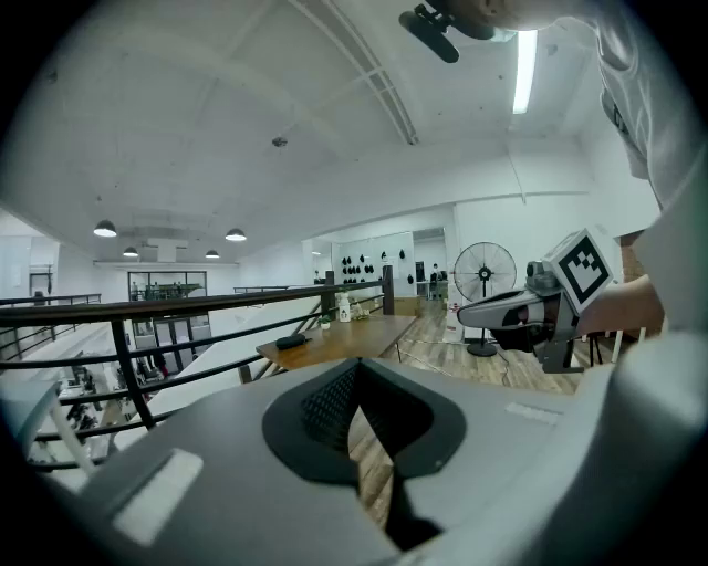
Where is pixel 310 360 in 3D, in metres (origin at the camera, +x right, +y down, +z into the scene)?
(-0.194, 0.345, 0.642)

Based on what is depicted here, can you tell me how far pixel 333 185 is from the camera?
316.6 centimetres

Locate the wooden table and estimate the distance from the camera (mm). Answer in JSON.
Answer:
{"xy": [360, 335], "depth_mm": 940}

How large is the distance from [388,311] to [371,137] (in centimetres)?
305.1

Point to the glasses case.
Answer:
(292, 342)

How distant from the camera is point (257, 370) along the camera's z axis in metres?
2.074

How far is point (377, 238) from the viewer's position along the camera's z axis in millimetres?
4759

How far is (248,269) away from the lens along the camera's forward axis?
16.787 ft

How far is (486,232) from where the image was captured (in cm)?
194.3

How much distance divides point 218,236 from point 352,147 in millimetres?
4593

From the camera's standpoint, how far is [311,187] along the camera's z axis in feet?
11.170

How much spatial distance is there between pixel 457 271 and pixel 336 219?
2330mm

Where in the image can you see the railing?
(166, 310)

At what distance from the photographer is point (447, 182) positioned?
2155 millimetres

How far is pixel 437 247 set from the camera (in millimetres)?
4302

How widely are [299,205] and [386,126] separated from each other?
8.055 feet

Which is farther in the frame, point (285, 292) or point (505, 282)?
point (505, 282)

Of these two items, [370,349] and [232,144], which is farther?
[232,144]

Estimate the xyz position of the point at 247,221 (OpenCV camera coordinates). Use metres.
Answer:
(-3.185, -1.660, 4.216)

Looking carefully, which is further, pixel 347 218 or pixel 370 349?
pixel 347 218
